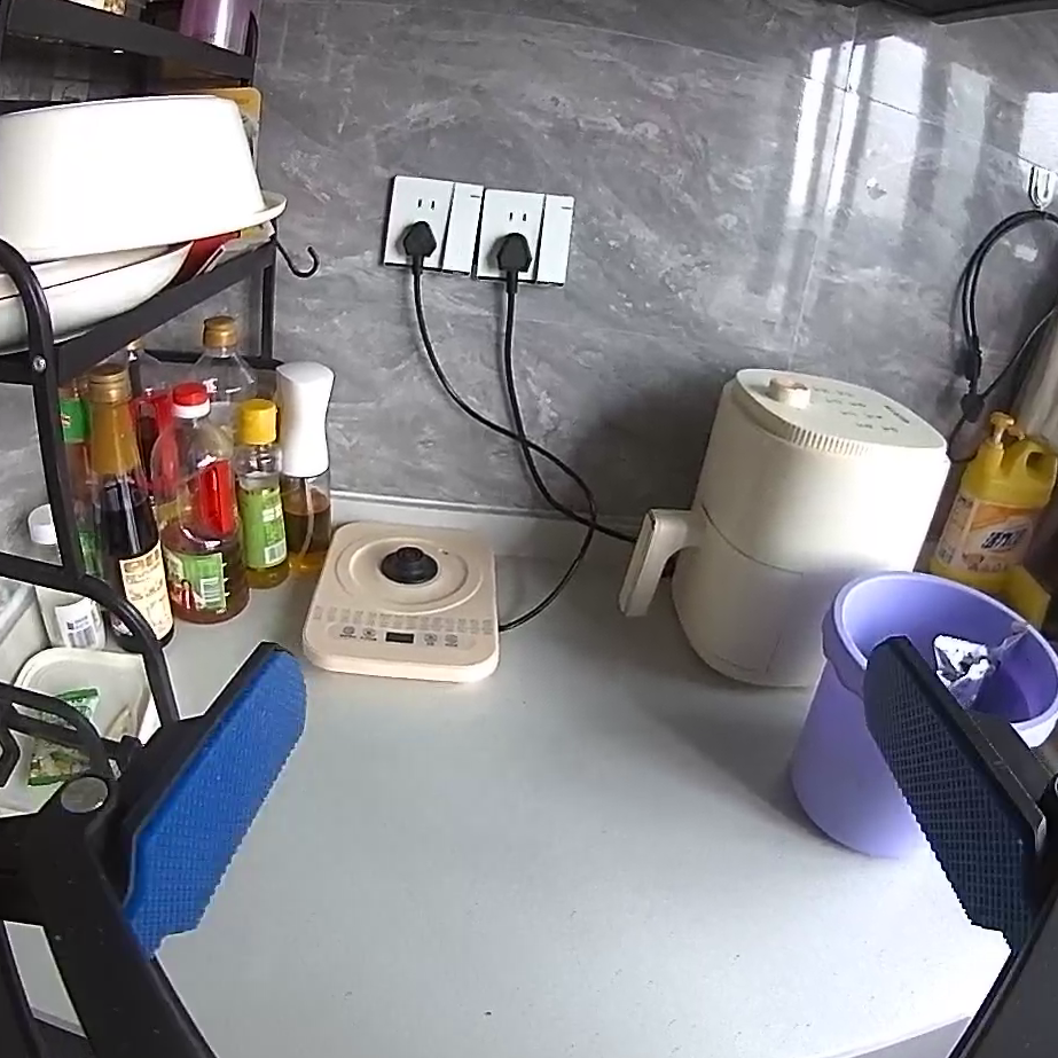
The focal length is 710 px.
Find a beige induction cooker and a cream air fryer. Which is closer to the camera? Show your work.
Beige induction cooker: at (406, 603), depth ≈ 61.8 cm
Cream air fryer: at (820, 484), depth ≈ 53.6 cm
Depths: 53.6 < 61.8
Answer: cream air fryer
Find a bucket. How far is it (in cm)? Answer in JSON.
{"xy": [845, 789], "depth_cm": 42.9}
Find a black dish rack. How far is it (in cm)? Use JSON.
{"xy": [138, 44], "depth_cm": 31.2}
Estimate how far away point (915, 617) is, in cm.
52.1
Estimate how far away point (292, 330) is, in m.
0.66
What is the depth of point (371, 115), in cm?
58.4
